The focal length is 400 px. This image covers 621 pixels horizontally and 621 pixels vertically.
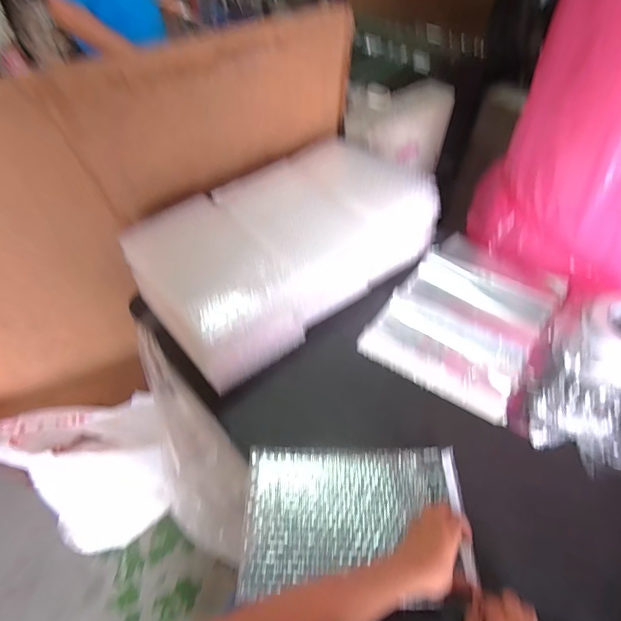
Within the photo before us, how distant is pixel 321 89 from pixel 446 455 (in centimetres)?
83.9

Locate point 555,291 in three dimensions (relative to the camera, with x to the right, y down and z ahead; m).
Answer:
(0.504, -0.039, 0.819)

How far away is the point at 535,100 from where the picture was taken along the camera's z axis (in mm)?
779

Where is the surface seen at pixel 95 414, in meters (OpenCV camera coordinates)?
(-0.512, 0.248, 0.938)

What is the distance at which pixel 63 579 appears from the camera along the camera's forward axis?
1123mm

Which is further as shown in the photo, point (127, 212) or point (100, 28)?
point (100, 28)

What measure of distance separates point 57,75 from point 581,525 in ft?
3.357

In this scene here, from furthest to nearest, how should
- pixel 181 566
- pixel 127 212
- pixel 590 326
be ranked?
pixel 181 566
pixel 127 212
pixel 590 326

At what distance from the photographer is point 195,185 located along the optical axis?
2.964ft

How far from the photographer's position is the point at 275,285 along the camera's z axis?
2.097ft

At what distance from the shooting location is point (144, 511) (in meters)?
1.173

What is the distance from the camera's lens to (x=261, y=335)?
66.3 centimetres

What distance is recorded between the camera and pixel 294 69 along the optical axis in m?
0.872

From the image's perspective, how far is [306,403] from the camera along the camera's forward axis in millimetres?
724

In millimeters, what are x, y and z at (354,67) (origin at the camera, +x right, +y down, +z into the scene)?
(149, -818, 1362)

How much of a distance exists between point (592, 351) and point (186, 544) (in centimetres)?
116.4

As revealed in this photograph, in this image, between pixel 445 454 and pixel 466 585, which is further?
pixel 445 454

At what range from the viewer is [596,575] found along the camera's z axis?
0.502 m

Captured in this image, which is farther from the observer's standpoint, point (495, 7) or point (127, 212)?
point (495, 7)

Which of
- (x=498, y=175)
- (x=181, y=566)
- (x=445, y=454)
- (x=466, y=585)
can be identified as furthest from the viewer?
(x=181, y=566)

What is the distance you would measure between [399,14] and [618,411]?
5.500ft

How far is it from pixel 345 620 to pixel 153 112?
32.96 inches

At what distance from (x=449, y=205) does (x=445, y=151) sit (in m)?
0.226
